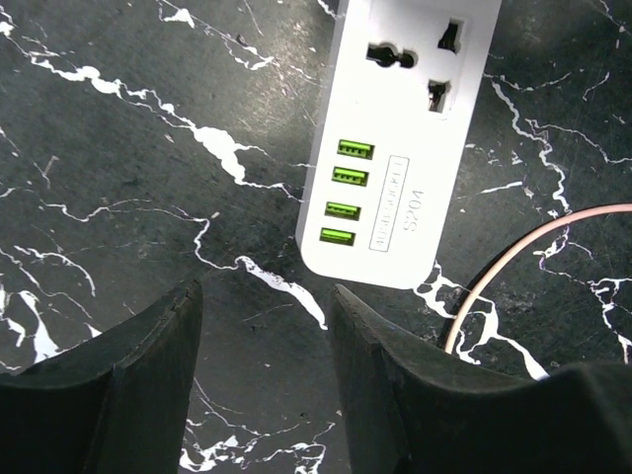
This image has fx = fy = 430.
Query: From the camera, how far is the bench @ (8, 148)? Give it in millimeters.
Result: ~165mm
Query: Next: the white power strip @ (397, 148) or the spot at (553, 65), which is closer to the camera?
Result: the white power strip @ (397, 148)
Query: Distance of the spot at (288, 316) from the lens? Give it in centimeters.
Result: ~19.0cm
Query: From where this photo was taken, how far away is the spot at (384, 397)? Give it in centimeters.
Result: ~7.8cm
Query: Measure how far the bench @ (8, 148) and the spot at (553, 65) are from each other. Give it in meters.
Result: ~0.225m
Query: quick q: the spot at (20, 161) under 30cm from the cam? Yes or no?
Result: yes
